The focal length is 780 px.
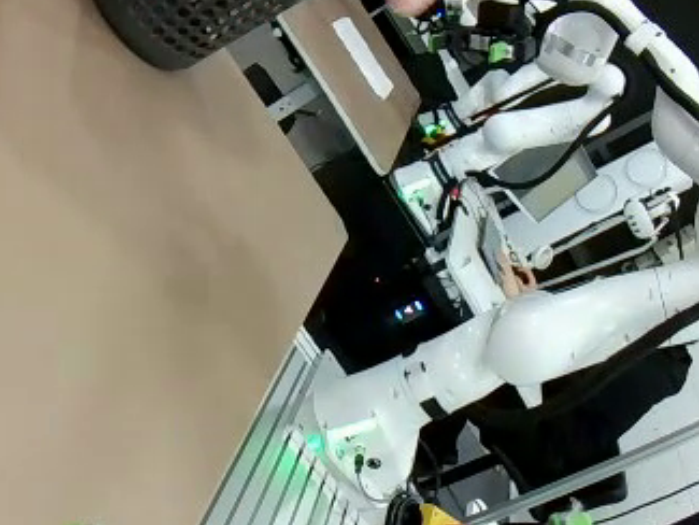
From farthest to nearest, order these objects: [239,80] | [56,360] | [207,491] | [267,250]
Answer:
[239,80]
[267,250]
[207,491]
[56,360]

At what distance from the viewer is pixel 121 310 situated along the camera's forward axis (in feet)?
2.188

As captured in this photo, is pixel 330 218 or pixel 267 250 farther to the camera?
pixel 330 218

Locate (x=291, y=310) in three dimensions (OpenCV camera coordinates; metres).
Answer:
(-0.071, 0.059, 0.952)

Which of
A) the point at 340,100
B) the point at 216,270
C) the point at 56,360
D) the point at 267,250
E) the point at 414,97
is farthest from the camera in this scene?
the point at 414,97

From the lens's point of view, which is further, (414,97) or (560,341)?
(414,97)

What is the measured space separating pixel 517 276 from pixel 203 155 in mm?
2099

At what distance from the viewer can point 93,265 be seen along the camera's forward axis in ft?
2.174

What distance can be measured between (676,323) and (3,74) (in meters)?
0.823

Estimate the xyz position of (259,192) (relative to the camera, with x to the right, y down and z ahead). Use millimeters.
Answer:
(-121, -95, 1044)

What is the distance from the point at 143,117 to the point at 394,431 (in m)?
0.572

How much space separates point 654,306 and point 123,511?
70.4 cm

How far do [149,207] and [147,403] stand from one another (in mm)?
232

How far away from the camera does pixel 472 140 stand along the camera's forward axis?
84.53 inches

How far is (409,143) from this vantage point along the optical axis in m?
2.603

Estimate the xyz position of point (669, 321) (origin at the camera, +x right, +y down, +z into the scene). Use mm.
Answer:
(411, 71, 941)

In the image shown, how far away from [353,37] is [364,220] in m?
0.675

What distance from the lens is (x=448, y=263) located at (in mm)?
2157

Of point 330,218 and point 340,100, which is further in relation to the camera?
point 340,100

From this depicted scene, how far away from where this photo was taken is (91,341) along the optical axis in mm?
613

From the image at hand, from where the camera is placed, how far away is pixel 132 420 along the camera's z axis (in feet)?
1.998

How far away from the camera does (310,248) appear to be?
1099mm

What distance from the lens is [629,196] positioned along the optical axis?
9.868 ft
